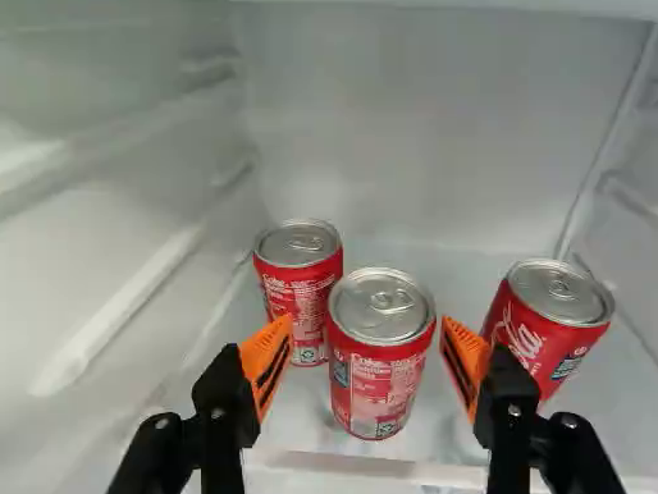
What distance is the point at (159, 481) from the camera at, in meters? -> Roughly 0.103 meters
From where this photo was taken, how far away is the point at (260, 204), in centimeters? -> Roughly 37.5 centimeters
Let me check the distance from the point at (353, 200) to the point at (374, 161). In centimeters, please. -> Roughly 5.2 centimeters
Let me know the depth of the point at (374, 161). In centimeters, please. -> Roughly 34.1 centimeters
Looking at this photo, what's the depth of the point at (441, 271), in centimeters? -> Roughly 34.7 centimeters
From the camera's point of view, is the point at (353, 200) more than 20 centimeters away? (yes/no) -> Yes
